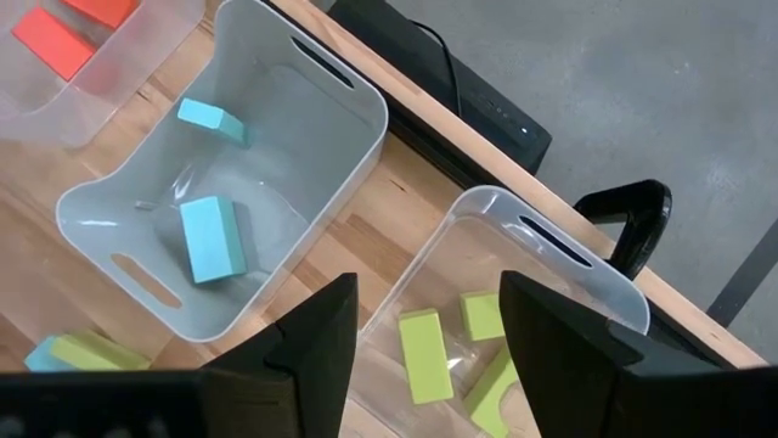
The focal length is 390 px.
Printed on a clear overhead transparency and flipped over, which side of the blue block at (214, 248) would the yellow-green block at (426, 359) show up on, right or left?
left

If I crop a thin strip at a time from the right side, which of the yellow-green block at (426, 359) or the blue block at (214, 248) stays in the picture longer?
the blue block

